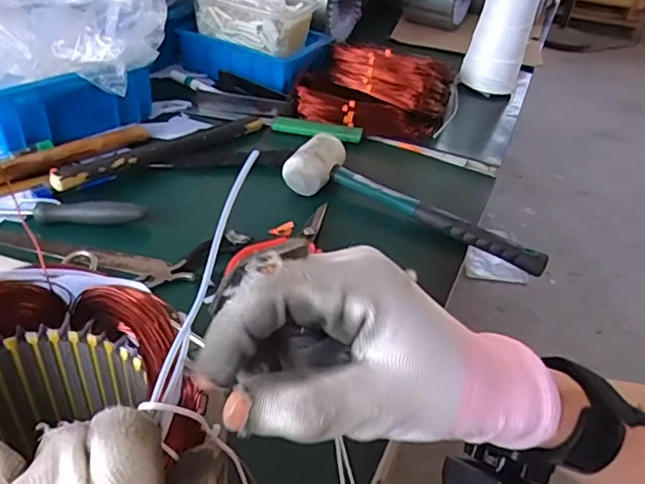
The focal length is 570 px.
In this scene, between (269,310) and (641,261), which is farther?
(641,261)

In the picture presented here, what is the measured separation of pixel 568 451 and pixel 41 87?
0.589 meters

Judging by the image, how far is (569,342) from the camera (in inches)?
60.31

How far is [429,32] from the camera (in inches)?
43.42

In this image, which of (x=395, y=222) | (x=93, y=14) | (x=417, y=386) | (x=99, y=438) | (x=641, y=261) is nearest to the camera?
(x=99, y=438)

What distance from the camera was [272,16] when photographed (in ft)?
2.426

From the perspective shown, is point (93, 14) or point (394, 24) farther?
point (394, 24)

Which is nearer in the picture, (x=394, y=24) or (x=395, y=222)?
(x=395, y=222)

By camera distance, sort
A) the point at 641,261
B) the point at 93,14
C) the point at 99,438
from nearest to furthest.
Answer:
1. the point at 99,438
2. the point at 93,14
3. the point at 641,261

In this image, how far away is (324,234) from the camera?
625 mm

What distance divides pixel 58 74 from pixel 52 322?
1.417ft

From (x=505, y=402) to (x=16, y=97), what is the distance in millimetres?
570

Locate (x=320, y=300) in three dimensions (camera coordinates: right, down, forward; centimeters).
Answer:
(-0.1, 2.0, 19.5)

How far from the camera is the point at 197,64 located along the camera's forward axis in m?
0.799

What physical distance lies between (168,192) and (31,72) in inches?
7.40

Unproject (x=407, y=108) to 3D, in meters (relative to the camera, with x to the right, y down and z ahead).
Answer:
(0.110, -0.172, 0.728)

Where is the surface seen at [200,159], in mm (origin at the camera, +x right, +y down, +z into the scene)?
(-137, -93, 638)

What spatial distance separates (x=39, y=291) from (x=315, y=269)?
136 millimetres

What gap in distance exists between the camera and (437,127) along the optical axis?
2.472 feet

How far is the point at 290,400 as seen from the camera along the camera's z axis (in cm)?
18.9

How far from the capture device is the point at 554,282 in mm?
1691

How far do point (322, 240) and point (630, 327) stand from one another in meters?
1.306

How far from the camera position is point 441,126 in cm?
75.9
